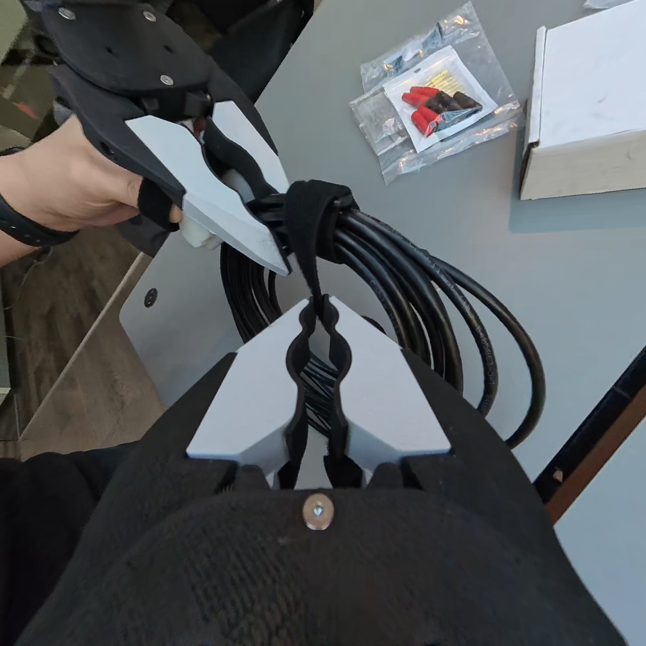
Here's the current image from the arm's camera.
camera to the dark wristband @ [24, 227] distance pls
Reply in plain English.
Answer: About 0.193 m.
Checking: how far is the grey table @ [524, 245] from my camera right now? Reply in plain English.
Answer: That's 0.222 m.
Compute the depth of the white cardboard box @ [587, 104] in camera coordinates. Reply in plain English.
Answer: Its depth is about 0.180 m.
how far away is the black hook-and-loop strap @ [307, 224] from the camera in this shot
Reply in plain English.
Answer: 0.127 m.
The white cardboard box @ [587, 104] is how far from the dark wristband @ [24, 227]? Reply in plain English.
Answer: Best guess: 0.396 m.
The surface at [438, 35] vs the surface at [640, 408], which is nearer the lens? Reply in plain English.
Answer: The surface at [640, 408] is closer.
The surface at [83, 139] and the surface at [116, 420]: distance? Reply in plain English.
Answer: The distance is about 2.007 m.
